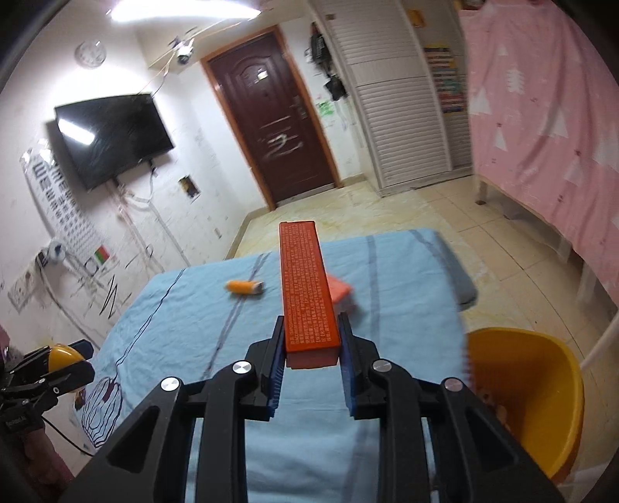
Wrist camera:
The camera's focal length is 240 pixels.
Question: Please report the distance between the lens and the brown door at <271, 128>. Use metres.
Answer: 2.213 m.

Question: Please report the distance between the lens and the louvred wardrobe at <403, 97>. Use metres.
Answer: 1.501 m.

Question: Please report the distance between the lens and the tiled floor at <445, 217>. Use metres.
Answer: 1.497 m.

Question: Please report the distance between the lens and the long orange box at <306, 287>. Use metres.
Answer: 0.123 m.

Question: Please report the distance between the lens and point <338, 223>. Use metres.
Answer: 1.953 m.

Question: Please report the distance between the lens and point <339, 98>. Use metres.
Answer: 1.627 m.

